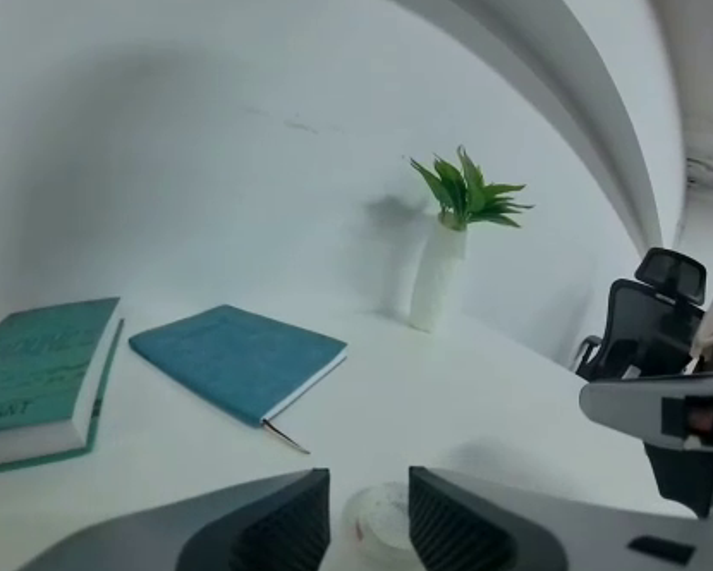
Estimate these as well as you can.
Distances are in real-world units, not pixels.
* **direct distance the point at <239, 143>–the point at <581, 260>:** 1211 mm
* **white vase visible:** Yes
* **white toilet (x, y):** White toilet not found
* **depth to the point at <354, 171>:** 404 mm
